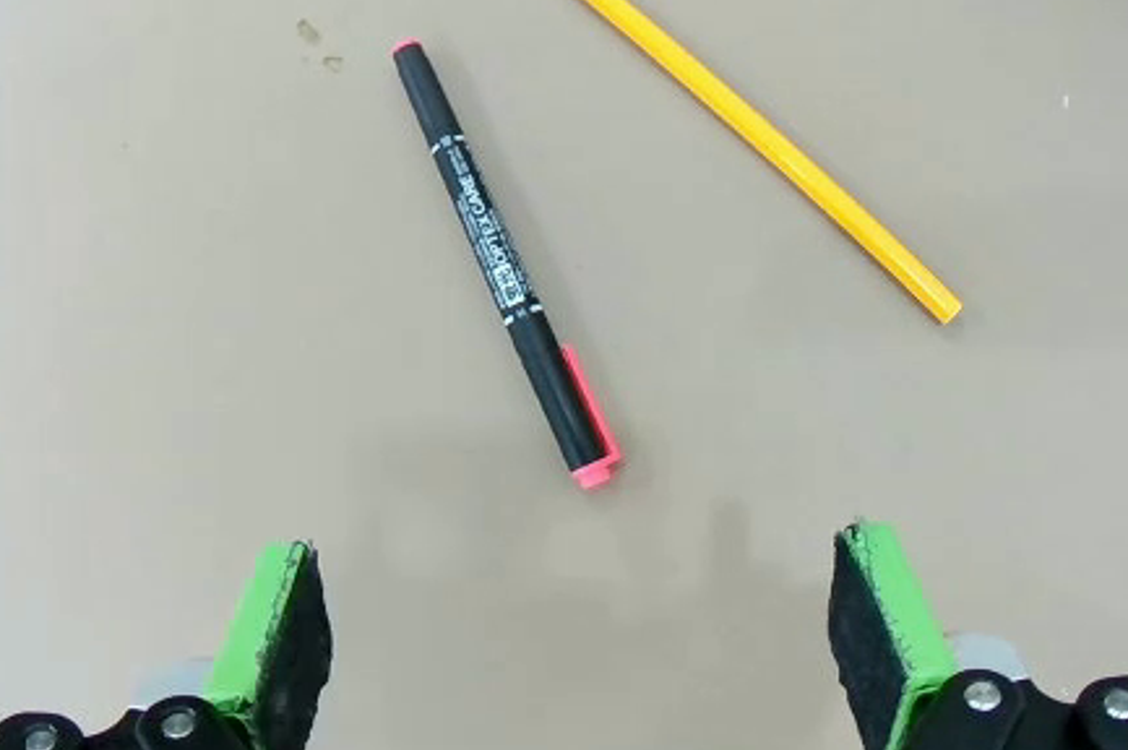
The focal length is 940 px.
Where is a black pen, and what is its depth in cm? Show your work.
Location: (498, 261)
Edge pixels: (402, 42), (603, 483)
Apparent size = √((603 − 402)² + (483 − 42)²) = 485 px
Actual size ≈ 13.3 cm
Depth = focal length × actual size / apparent size = 940 × 13.3 / 485 = 25.8 cm
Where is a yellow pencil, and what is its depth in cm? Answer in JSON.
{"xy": [717, 105], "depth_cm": 24.8}
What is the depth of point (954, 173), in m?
0.241
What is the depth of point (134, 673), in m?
0.260
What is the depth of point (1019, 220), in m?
0.237
